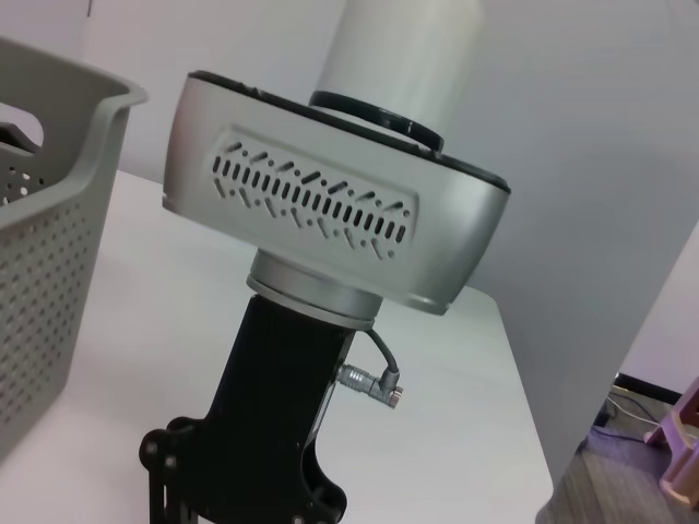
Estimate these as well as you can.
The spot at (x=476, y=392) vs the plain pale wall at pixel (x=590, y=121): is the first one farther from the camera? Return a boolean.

False

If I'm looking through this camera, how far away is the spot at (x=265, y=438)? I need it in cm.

24 centimeters.

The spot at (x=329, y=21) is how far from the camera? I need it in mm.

802 millimeters.

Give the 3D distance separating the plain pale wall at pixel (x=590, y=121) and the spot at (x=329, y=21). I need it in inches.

13 inches.

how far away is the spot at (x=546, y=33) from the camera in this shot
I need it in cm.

77 centimeters.

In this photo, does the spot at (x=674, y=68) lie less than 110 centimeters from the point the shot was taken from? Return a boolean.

True

